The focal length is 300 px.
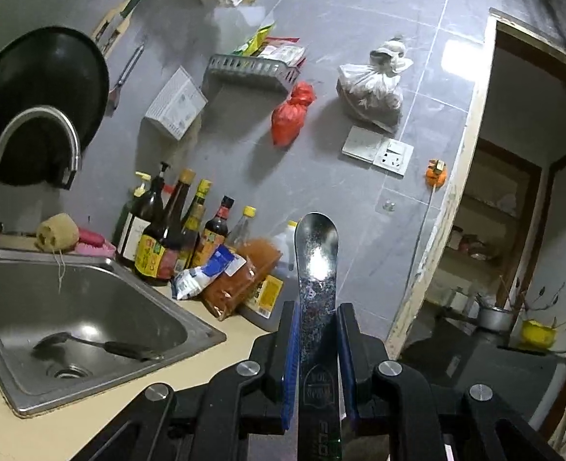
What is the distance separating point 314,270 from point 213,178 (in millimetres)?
768

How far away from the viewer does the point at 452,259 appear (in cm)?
181.2

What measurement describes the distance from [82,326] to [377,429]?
26.21 inches

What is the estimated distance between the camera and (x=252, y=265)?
25.69 inches

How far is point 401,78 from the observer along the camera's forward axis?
2.374 feet

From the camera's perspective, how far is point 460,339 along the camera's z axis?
103.1 cm

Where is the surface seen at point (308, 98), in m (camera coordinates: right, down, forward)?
(0.062, -0.352, 0.746)

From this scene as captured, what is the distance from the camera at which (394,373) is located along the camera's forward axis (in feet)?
0.22

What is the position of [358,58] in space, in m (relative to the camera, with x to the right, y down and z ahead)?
(0.210, -0.513, 0.768)

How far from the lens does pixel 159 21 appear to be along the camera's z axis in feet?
1.83

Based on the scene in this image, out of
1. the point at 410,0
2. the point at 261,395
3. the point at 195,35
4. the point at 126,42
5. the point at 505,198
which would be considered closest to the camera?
the point at 261,395

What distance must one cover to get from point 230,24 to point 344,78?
16.96 inches

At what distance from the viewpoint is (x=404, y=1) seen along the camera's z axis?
74.9cm

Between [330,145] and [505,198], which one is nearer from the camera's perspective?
[330,145]

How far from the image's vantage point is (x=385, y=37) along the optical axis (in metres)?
0.75

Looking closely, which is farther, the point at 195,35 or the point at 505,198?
the point at 505,198

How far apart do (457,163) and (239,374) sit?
30.50 inches

